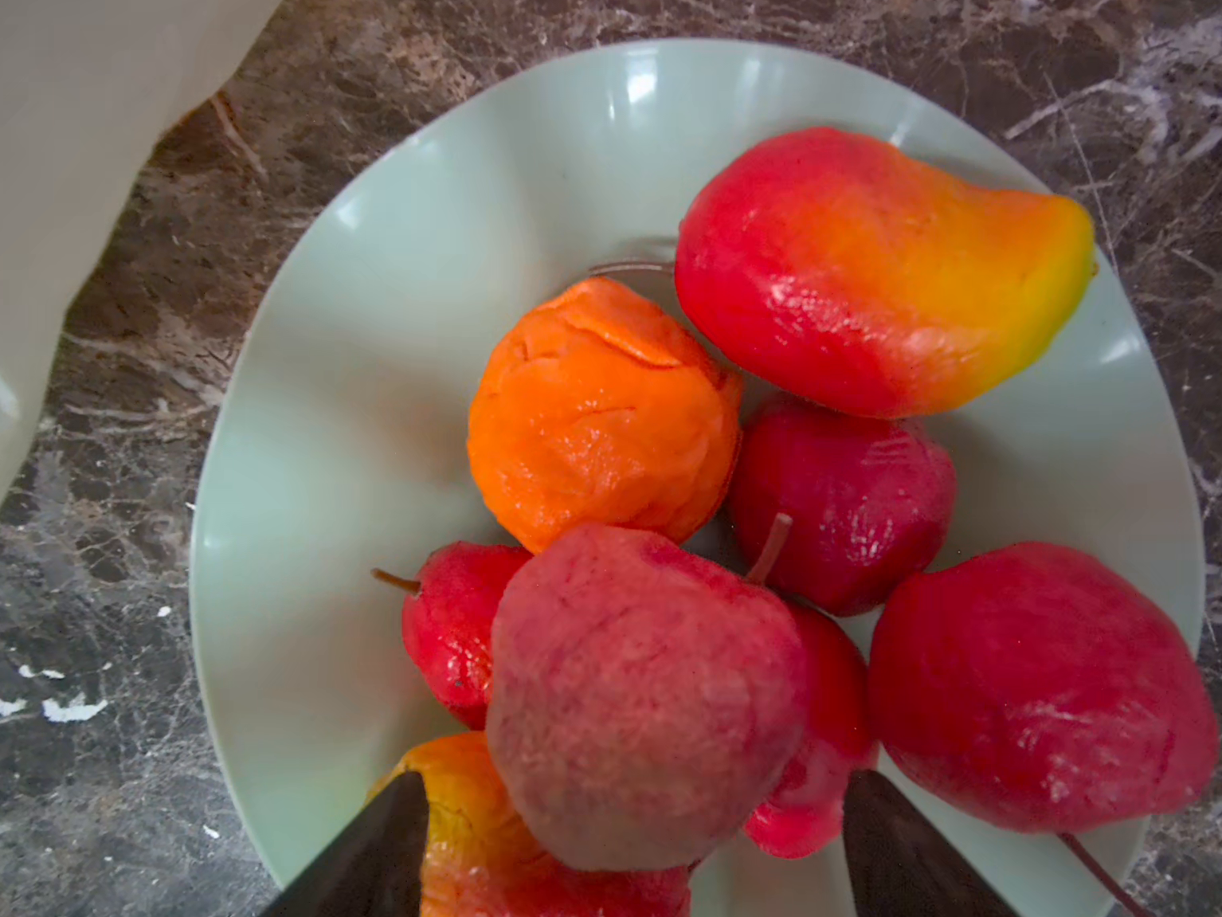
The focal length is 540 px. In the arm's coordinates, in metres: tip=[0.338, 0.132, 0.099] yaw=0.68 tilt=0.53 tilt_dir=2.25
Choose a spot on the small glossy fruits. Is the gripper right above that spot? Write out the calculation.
Small glossy fruits: pixel (595, 414)
Spot straight below the gripper: (636, 795)
Error right in the image: about -0.009 m
Error up in the image: about 0.068 m
Image right, in the arm's axes = (cos(yaw), sin(yaw)) = (cos(0.68), sin(0.68)) = (0.778, 0.629)
Image up, in the arm's axes = (-sin(yaw), cos(yaw)) = (-0.629, 0.778)
Move = error right * image right + error up * image up = -0.009 * (0.778, 0.629) + 0.068 * (-0.629, 0.778) = (-0.050, 0.047) m
Goal = tip + move = (0.338, 0.132) + (-0.050, 0.047) = (0.288, 0.179) m
Distance to move = sqrt((-0.050)^2 + 0.047^2) = 0.069 m
Lined up (within 0.02 m)? 0.069 >= 0.02, so no
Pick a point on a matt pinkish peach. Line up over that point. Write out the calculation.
Matt pinkish peach: pixel (637, 695)
Spot straight below the gripper: (636, 795)
Error right in the image: about 0.000 m
Error up in the image: about 0.019 m
Image right, in the arm's axes = (cos(yaw), sin(yaw)) = (cos(0.68), sin(0.68)) = (0.778, 0.629)
Image up, in the arm's axes = (-sin(yaw), cos(yaw)) = (-0.629, 0.778)
Move = error right * image right + error up * image up = 0.000 * (0.778, 0.629) + 0.019 * (-0.629, 0.778) = (-0.012, 0.015) m
Goal = tip + move = (0.338, 0.132) + (-0.012, 0.015) = (0.326, 0.147) m
Distance to move = sqrt((-0.012)^2 + 0.015^2) = 0.019 m
Lined up before moving (within 0.02 m)? 0.019 < 0.02, so yes
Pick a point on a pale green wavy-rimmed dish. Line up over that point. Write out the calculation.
Pale green wavy-rimmed dish: pixel (338, 414)
Spot straight below the gripper: (636, 795)
Error right in the image: about -0.074 m
Error up in the image: about 0.070 m
Image right, in the arm's axes = (cos(yaw), sin(yaw)) = (cos(0.68), sin(0.68)) = (0.778, 0.629)
Image up, in the arm's axes = (-sin(yaw), cos(yaw)) = (-0.629, 0.778)
Move = error right * image right + error up * image up = -0.074 * (0.778, 0.629) + 0.070 * (-0.629, 0.778) = (-0.102, 0.008) m
Goal = tip + move = (0.338, 0.132) + (-0.102, 0.008) = (0.236, 0.140) m
Distance to move = sqrt((-0.102)^2 + 0.008^2) = 0.102 m
Lined up before moving (within 0.02 m)? 0.102 >= 0.02, so no
